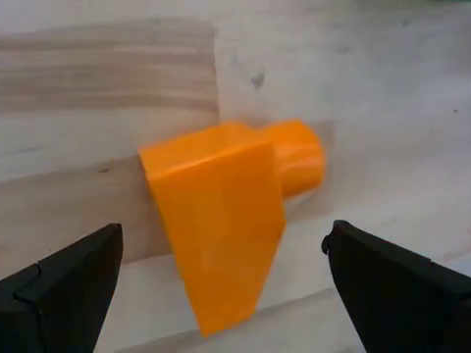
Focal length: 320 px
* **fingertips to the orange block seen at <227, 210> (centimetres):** 2.1
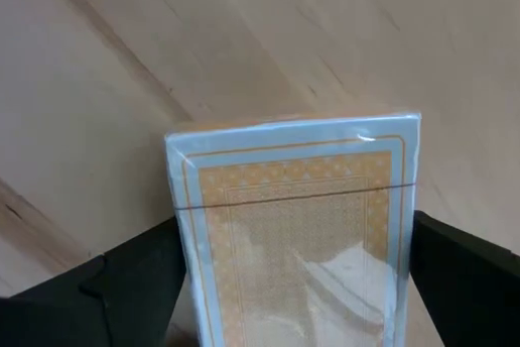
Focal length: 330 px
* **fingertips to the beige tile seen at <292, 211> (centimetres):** 2.5
